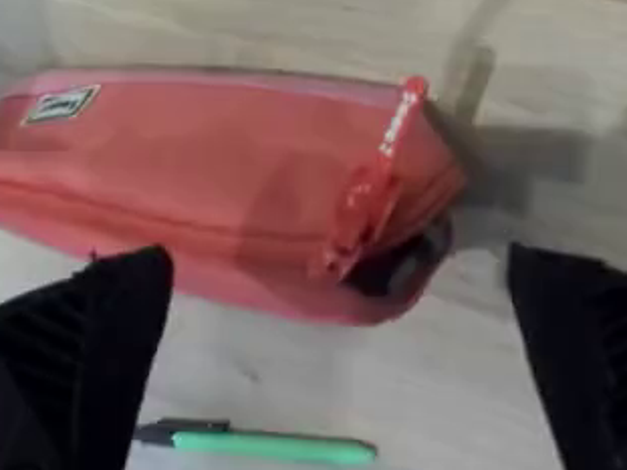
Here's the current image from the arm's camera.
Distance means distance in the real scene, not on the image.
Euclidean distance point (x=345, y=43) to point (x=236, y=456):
228 mm
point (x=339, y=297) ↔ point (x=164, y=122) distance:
100 mm
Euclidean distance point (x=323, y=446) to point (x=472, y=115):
180 mm
